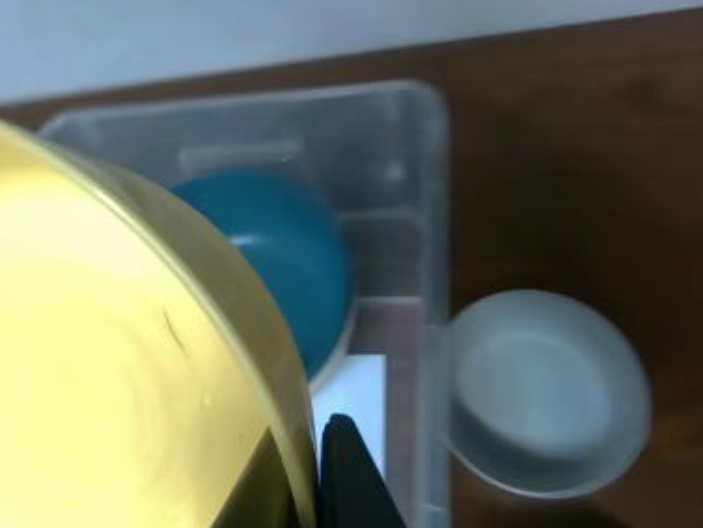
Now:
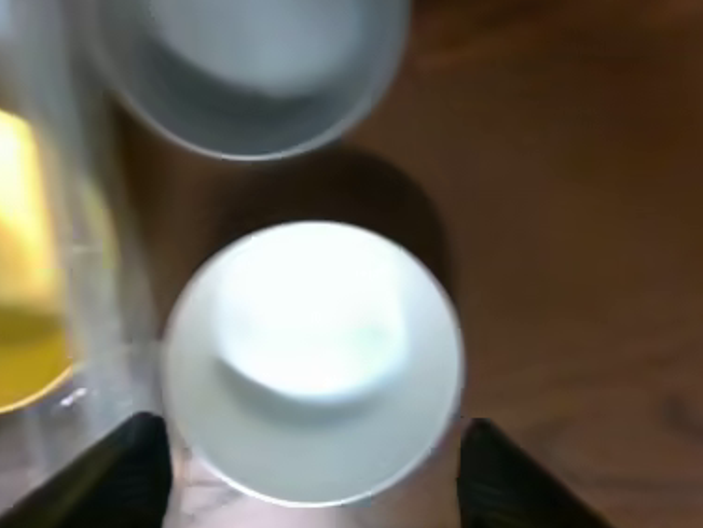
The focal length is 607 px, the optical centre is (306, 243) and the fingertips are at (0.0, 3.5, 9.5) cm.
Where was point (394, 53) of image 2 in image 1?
[637, 440]
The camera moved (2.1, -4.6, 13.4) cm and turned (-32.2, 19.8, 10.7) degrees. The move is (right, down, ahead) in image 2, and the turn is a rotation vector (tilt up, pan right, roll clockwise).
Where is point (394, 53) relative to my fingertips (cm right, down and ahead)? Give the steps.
In image 1: (637, 440)
Lens distortion: small
Corrected for the turn = (637, 440) rotated by (32.2, -19.8, -10.7) degrees = (394, 45)
Shift in y = 45 - 53 = -8 px, too small to triangulate
Depth ≈ 26.8 cm
Right of the camera = (x - centre x) × depth / focal length = (394 - 306) × 26.8 / 607 = 3.9 cm
Down from the camera = (y - centre y) × depth / focal length = (53 - 243) × 26.8 / 607 = -8.4 cm
From the fingertips = (right, down, depth) - fingertips = (3.9, -8.4, 26.8) - (0.0, 3.5, 9.5) = (3.9, -11.9, 17.3) cm
Would closing now pinch that exact spot? no
